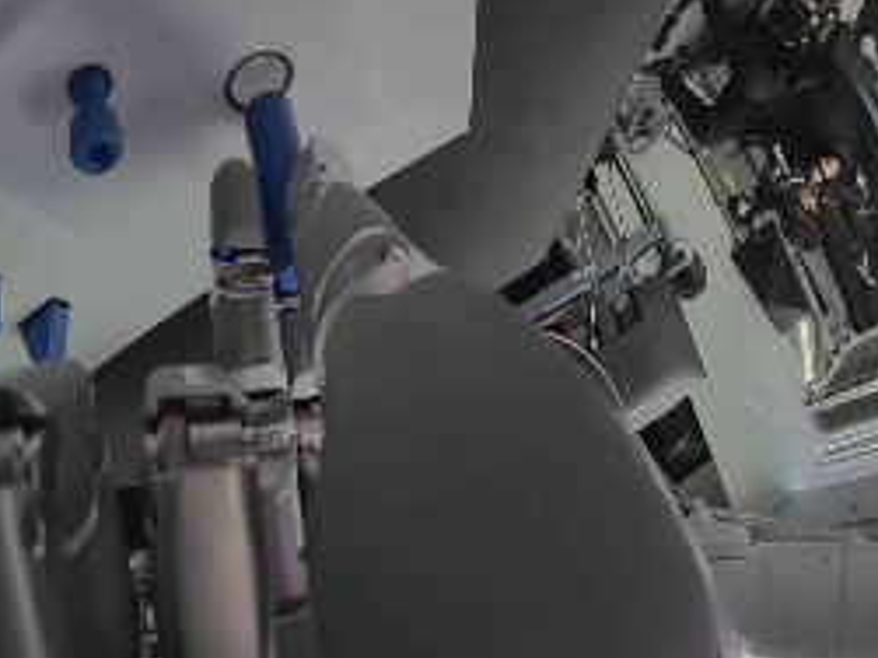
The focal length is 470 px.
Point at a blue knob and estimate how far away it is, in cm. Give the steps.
Location: (92, 110)
Edges: (91, 64), (97, 176)
Apparent span = √((97 - 91)² + (176 - 64)²) = 112 px
Physical span ≈ 2.4 cm
Distance = focal length × physical span / apparent span = 470 × 2.4 / 112 = 10.1 cm
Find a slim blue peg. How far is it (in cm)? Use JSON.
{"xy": [271, 152], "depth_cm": 13.2}
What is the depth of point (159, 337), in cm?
26.0
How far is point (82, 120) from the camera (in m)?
0.094
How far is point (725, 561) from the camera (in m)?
0.324
